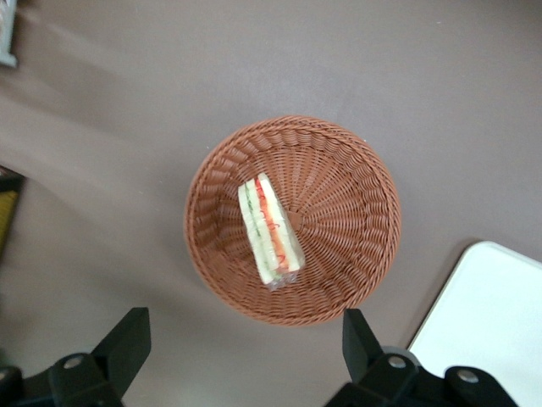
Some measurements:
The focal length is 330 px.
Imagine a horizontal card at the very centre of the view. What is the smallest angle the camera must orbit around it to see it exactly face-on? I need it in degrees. 10 deg.
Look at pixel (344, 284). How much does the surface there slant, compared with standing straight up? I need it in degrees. 33 deg.
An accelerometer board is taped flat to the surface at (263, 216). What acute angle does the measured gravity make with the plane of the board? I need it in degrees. 47 deg.
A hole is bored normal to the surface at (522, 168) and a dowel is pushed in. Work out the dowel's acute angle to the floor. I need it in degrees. 90 deg.
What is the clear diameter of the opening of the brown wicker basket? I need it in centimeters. 27.4 centimetres.
